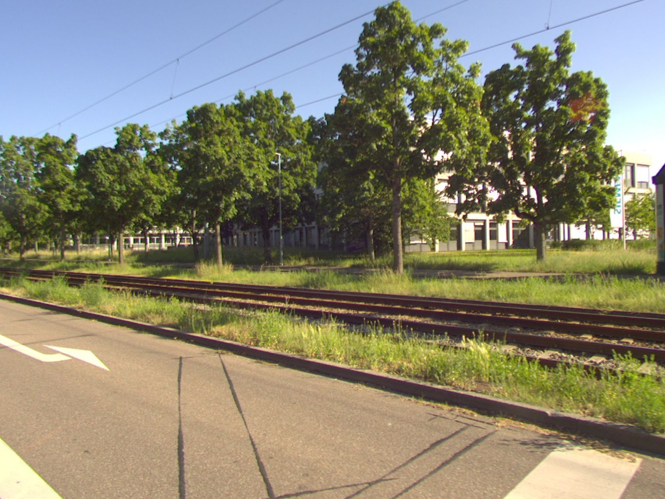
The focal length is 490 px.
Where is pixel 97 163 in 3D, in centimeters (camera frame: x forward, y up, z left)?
(3116, 528, 1483)

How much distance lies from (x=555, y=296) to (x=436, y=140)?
19.4 feet

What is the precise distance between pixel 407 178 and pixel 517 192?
11871mm

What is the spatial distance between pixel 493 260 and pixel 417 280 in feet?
58.2

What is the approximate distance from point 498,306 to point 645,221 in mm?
40167

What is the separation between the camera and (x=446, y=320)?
10620 millimetres

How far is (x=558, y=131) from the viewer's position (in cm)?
2533

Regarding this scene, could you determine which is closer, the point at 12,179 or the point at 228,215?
the point at 228,215

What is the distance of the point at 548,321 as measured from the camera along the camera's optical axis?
10388 millimetres

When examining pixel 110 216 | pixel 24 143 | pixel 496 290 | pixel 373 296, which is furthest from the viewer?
pixel 24 143

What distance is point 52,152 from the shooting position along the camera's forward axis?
4003cm

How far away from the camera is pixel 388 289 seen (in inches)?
616

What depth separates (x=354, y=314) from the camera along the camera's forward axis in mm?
11730

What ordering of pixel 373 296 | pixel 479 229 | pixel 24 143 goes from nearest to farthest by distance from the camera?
pixel 373 296, pixel 24 143, pixel 479 229

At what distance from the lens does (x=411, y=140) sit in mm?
15986

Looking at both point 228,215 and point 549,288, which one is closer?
point 549,288

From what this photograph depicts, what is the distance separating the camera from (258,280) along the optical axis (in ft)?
66.6

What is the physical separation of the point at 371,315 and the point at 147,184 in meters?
25.0

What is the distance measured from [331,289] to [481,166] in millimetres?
6438

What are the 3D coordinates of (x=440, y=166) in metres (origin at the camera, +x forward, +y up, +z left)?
(16.44, 2.73, -3.67)

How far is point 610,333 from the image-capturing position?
856 cm

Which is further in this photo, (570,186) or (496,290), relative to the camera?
(570,186)

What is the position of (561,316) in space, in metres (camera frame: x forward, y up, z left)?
(10.54, -1.40, -4.96)
